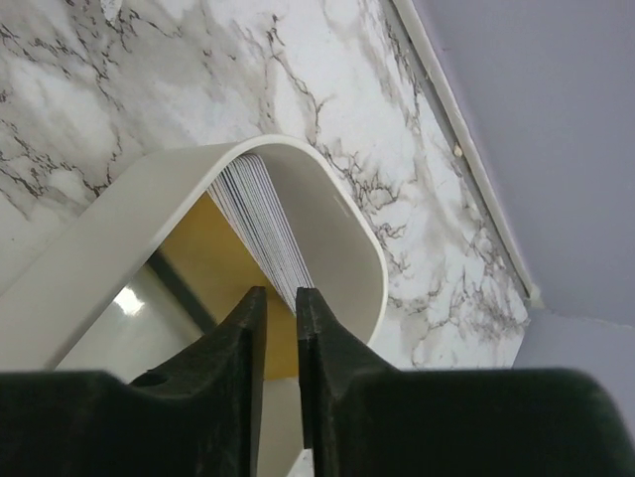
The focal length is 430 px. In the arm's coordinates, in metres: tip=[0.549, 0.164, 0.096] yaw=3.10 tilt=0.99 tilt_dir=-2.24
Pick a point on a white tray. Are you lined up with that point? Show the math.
White tray: at (76, 269)
Spot straight below the gripper: (229, 279)
Offset right in the picture ≈ -0.057 m
Offset up in the picture ≈ 0.012 m
Picture right, in the arm's axes = (cos(yaw), sin(yaw)) = (cos(3.10), sin(3.10)) = (-0.999, 0.042)
Picture up, in the arm's axes = (-sin(yaw), cos(yaw)) = (-0.042, -0.999)
Move = offset right · picture right + offset up · picture up = -0.057 · (-0.999, 0.042) + 0.012 · (-0.042, -0.999) = (0.056, -0.014) m
Target = tip + move = (0.549, 0.164) + (0.056, -0.014) = (0.605, 0.150) m
Distance to move = √(0.056² + (-0.014)²) = 0.058 m
Lined up (within 0.02 m)? 0.058 ≥ 0.02, so no
